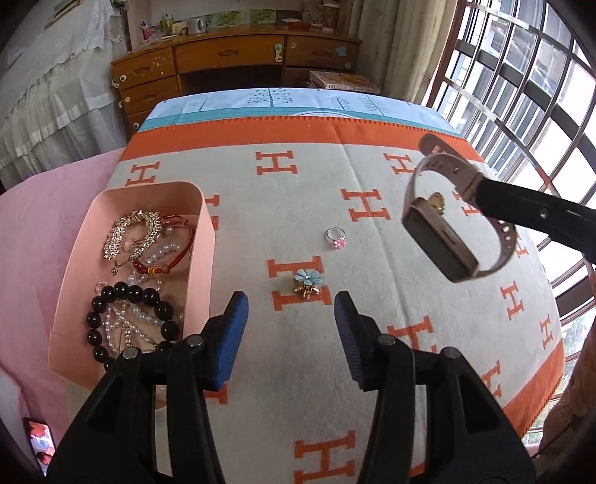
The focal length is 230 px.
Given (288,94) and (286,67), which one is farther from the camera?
(286,67)

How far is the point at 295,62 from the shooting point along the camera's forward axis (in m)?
0.830

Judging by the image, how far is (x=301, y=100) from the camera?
0.357 m

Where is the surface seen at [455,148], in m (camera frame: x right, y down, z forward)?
(0.315, -0.166, 0.336)

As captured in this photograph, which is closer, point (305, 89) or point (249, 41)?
point (305, 89)

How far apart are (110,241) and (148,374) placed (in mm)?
167

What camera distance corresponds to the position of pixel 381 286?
17.4 centimetres

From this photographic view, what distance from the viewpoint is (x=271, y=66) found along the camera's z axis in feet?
2.799

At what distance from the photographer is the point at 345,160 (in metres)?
0.261

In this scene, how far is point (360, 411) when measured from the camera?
0.120m

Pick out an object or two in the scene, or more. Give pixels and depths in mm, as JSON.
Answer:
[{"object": "watch", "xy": [443, 237], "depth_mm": 87}]

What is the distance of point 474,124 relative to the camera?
579mm

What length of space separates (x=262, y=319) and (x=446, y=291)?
0.539ft

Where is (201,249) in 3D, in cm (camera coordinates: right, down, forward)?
(-6.2, 1.0, 14.8)

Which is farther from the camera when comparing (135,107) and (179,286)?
(135,107)

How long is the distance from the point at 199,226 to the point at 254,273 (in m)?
0.058

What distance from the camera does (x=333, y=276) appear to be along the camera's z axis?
178mm

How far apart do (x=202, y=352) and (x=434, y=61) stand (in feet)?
2.735
